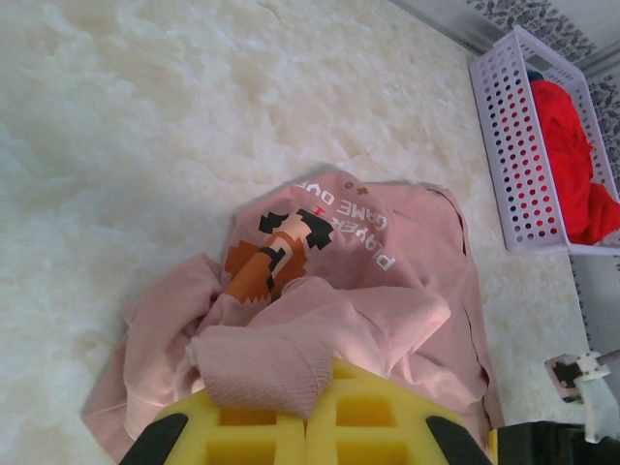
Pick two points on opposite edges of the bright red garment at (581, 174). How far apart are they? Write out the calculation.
Physical size ≈ 25.8 cm
Endpoints: (560, 87), (598, 241)
Apparent size = sqrt((598 - 560)^2 + (241 - 87)^2) = 159 px
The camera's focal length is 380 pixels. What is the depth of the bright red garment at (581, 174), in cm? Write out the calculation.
Distance from the camera = focal length * physical size / apparent size = 380 * 25.8 / 159 = 61.7 cm
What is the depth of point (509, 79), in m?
0.55
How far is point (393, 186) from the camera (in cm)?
42.9
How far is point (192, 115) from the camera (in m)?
0.31
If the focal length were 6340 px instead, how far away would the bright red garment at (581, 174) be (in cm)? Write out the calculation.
Distance from the camera = focal length * physical size / apparent size = 6340 * 25.8 / 159 = 1028.8 cm
